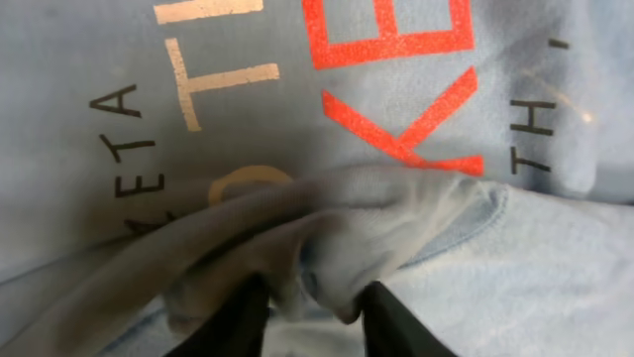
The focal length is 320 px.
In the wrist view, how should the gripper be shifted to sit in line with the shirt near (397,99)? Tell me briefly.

0.028 metres to the right and 0.048 metres up, roughly.

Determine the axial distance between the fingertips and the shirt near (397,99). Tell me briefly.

That'd be 0.042 metres.

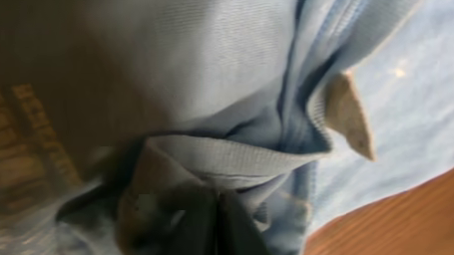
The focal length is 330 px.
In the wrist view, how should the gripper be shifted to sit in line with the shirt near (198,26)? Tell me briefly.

0.005 metres to the left and 0.047 metres up, roughly.

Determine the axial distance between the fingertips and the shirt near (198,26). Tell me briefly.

That'd be 0.019 metres.

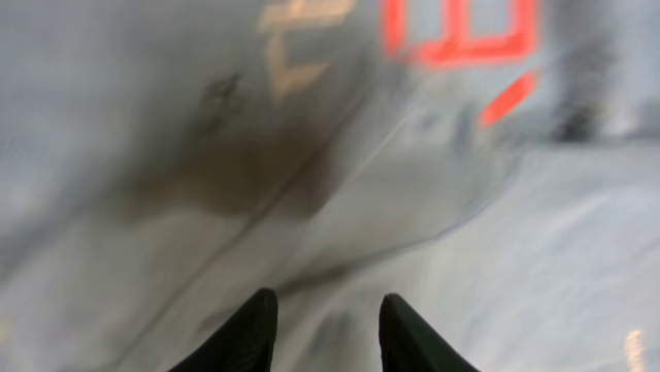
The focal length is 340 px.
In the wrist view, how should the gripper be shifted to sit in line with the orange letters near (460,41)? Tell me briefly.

0.050 metres to the right and 0.066 metres up, roughly.

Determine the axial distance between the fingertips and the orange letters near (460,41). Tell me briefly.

That'd be 0.068 metres.

